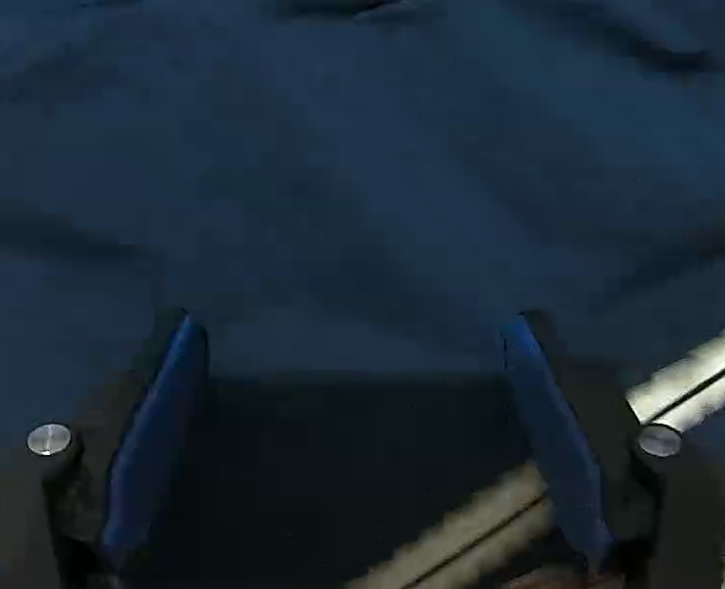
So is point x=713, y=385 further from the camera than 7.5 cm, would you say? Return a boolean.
True
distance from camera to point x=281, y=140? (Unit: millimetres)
111 mm or so.
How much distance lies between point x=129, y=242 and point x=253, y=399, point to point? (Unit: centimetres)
~3.8 cm
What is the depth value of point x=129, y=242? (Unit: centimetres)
That's 11.0 cm.
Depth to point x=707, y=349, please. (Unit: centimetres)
Estimated at 10.1 cm.
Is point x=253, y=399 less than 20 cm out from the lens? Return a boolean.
True
